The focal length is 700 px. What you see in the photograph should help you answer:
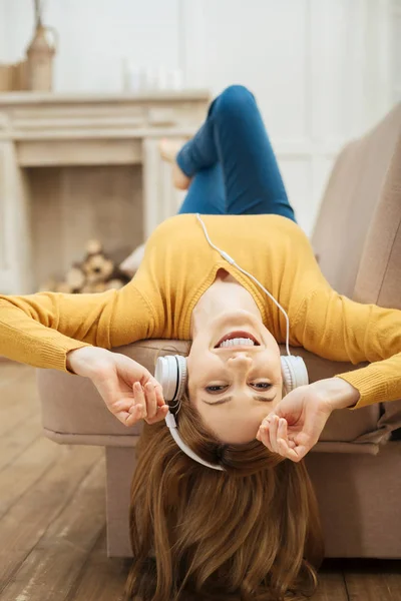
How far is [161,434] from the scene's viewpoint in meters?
1.18

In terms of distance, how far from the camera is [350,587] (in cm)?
124

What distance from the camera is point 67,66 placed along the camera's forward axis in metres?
4.04

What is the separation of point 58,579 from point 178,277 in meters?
0.61

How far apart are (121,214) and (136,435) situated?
2.93m

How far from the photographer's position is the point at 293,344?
4.29ft

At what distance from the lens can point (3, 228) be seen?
3.76m

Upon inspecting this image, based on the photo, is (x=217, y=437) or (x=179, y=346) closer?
(x=217, y=437)

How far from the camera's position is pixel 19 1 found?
4.05 metres

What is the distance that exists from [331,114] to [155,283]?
2993mm

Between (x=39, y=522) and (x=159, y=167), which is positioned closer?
(x=39, y=522)

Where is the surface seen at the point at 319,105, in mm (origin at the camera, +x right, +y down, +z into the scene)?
(688, -1129, 4074)

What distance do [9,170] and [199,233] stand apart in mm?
2459

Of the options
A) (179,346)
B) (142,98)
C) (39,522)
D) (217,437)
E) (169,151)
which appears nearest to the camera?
(217,437)

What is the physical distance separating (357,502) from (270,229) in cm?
61

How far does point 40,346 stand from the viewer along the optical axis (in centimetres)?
116

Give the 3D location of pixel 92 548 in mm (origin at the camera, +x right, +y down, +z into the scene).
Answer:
(-214, 493, 1399)

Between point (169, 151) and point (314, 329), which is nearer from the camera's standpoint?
point (314, 329)

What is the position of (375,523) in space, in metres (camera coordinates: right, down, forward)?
(0.33, 0.42, 1.31)

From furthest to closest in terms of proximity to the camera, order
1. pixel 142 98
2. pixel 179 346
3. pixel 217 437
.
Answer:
pixel 142 98 > pixel 179 346 > pixel 217 437

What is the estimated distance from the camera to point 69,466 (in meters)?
1.96

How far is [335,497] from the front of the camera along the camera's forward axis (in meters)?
1.31

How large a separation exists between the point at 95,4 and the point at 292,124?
1317 mm
